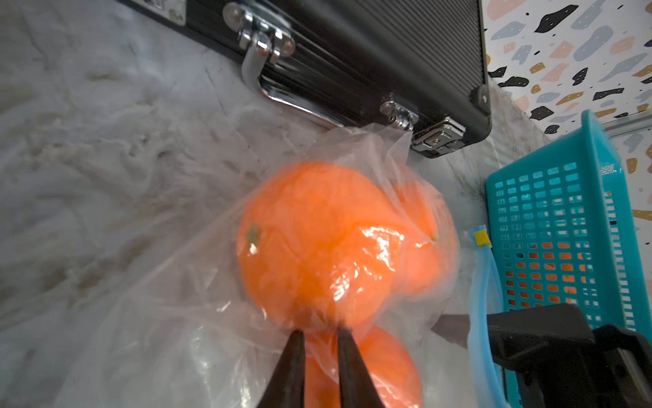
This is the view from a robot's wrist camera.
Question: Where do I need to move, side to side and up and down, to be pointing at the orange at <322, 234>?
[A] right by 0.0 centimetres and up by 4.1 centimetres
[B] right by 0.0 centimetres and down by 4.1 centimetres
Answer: A

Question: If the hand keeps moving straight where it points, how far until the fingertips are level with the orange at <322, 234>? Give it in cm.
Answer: 1.3 centimetres

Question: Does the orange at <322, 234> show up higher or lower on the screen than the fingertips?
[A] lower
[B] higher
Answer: B

